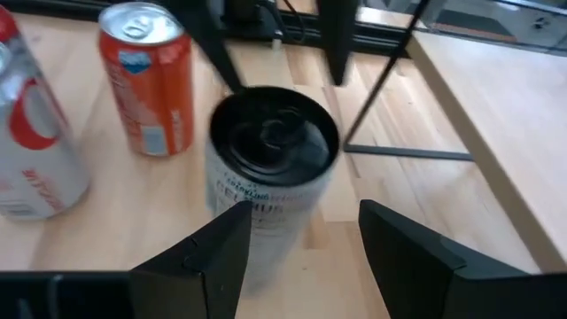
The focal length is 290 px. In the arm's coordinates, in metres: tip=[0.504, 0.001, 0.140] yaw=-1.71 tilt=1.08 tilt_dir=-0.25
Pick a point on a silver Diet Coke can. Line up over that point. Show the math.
Silver Diet Coke can: pixel (44, 176)
Where the gripper would land: (258, 309)
Gap right in the image: about -0.157 m
Gap up in the image: about 0.062 m
Image right, in the arm's axes = (cos(yaw), sin(yaw)) = (cos(-1.71), sin(-1.71)) = (-0.139, -0.990)
Image up, in the arm's axes = (-sin(yaw), cos(yaw)) = (0.990, -0.139)
Move = gap right * image right + gap up * image up = -0.157 * (-0.139, -0.990) + 0.062 * (0.990, -0.139) = (0.083, 0.147) m
New position = tip + move = (0.504, 0.001) + (0.083, 0.147) = (0.587, 0.148) m
Length of the move = sqrt(0.083^2 + 0.147^2) = 0.169 m
Lined up already (within 0.02 m)? 0.169 >= 0.02, so no
